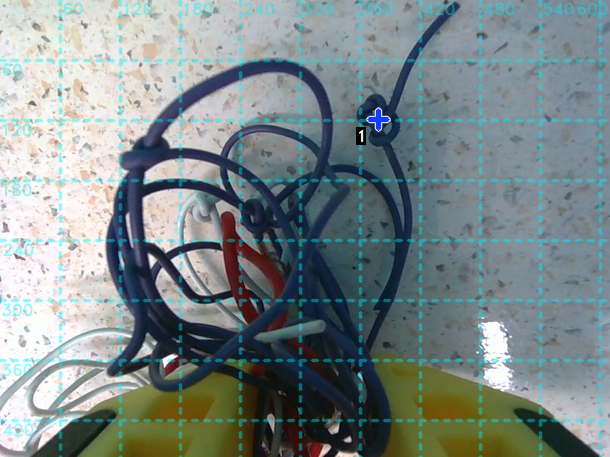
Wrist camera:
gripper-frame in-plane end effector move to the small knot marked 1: right by 0.016 m, up by 0.057 m
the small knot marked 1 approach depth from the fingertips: 0.022 m
